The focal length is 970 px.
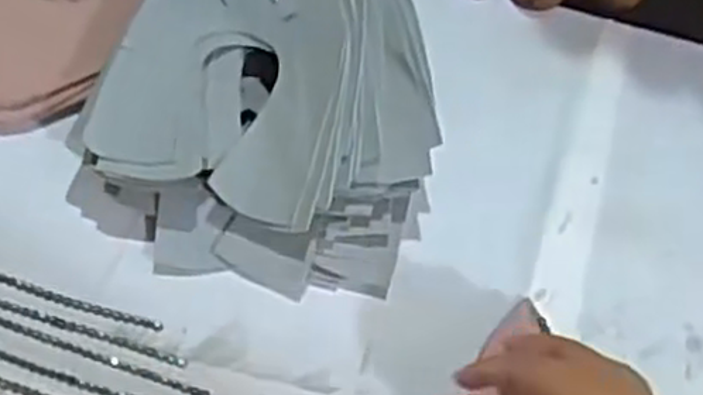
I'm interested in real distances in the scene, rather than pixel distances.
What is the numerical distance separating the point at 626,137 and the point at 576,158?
1.47 inches

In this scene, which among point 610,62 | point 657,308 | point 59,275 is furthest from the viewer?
point 610,62

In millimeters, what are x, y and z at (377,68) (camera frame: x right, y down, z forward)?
(14, -72, 546)

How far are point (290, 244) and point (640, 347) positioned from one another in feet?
0.65

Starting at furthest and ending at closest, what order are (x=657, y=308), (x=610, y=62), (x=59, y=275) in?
(x=610, y=62)
(x=657, y=308)
(x=59, y=275)

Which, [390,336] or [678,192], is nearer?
[390,336]

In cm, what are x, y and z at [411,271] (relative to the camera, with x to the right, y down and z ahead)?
(3.3, 4.2, 55.0)

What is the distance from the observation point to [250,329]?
512 millimetres

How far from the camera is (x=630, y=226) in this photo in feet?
1.93

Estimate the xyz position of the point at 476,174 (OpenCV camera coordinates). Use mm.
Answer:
(74, -14, 593)

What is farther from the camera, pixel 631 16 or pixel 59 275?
pixel 631 16

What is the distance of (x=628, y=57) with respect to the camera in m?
0.66

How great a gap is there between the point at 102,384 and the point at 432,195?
8.74 inches

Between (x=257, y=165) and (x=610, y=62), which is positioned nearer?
(x=257, y=165)

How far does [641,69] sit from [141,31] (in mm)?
323

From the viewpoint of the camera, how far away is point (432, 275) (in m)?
0.55

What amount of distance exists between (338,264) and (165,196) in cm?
10.3

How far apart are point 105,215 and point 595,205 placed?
287 mm

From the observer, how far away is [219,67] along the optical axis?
1.818ft

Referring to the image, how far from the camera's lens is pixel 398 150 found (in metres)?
0.53

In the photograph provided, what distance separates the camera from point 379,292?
1.774 feet

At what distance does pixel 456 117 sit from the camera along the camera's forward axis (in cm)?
61.2

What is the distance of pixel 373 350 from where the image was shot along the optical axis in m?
0.52
